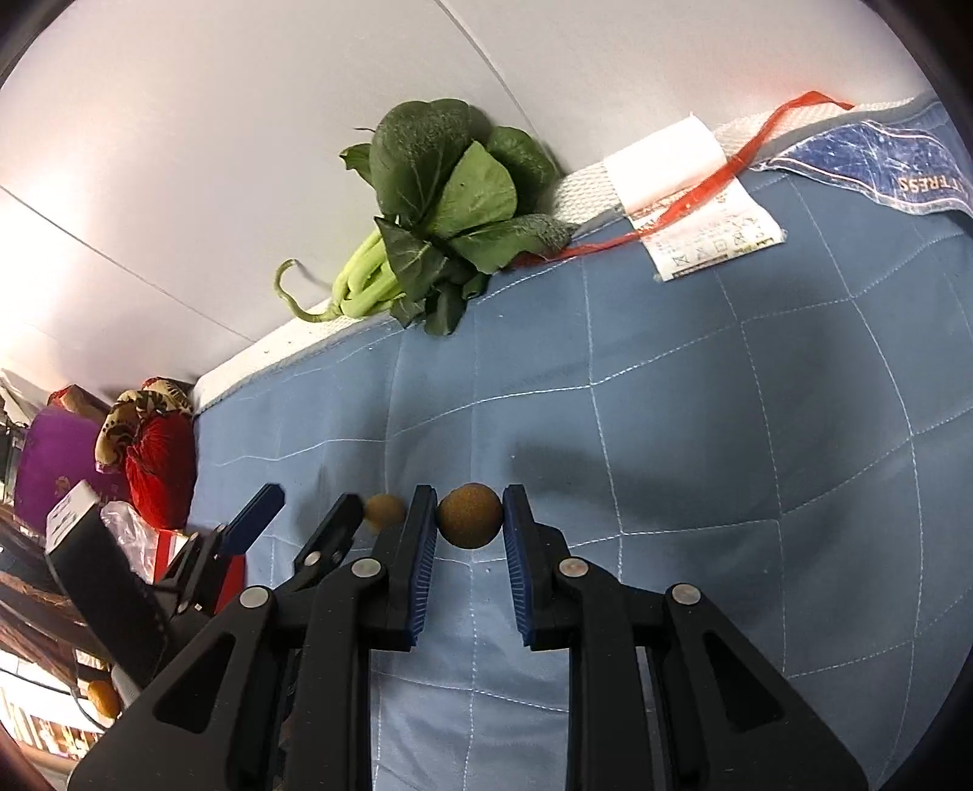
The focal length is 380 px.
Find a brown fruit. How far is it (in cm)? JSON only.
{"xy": [471, 512], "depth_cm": 11.3}
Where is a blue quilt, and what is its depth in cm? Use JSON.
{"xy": [758, 429], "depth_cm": 10.9}
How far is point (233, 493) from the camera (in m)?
0.320
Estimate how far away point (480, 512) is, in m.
0.113
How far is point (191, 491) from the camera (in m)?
0.401
